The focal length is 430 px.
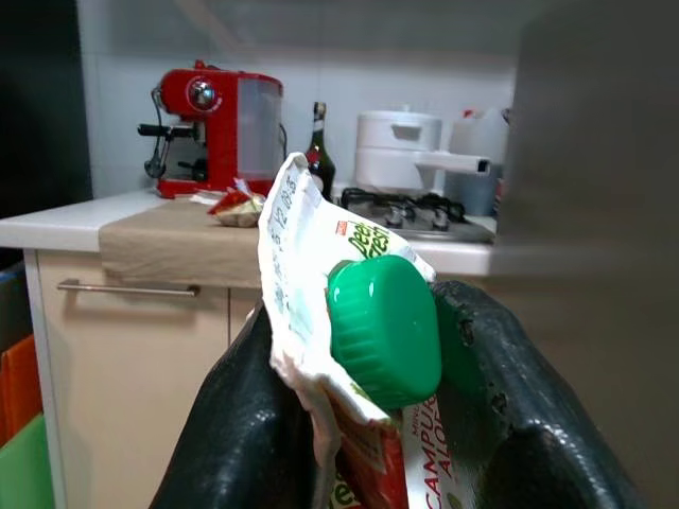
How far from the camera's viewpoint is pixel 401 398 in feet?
0.234

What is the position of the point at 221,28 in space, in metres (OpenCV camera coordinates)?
(-0.289, -0.539, 1.039)

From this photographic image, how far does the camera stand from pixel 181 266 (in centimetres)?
60.9

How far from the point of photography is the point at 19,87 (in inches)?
33.17

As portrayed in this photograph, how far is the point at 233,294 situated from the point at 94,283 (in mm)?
207

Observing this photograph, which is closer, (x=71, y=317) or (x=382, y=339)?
(x=382, y=339)

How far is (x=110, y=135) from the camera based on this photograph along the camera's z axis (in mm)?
1099

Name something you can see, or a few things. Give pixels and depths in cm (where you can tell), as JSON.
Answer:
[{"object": "white pot", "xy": [402, 144], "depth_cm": 88.2}, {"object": "red coffee machine", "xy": [213, 127], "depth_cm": 89.9}, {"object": "round green screw cap", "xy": [371, 339], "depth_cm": 7.0}, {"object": "gas hob", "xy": [424, 217]}]

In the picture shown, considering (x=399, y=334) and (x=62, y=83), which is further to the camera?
(x=62, y=83)

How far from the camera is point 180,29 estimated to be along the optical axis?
1.037 meters

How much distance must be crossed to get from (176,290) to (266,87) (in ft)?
1.626

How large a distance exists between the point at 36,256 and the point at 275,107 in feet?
1.800

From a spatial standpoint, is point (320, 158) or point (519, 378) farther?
point (320, 158)

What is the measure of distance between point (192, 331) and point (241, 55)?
0.727 m

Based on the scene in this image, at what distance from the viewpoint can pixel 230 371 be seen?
0.207ft

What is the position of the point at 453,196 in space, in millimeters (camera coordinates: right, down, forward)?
(266, -122, 1001)

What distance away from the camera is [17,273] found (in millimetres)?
639

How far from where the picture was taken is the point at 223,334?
660 millimetres
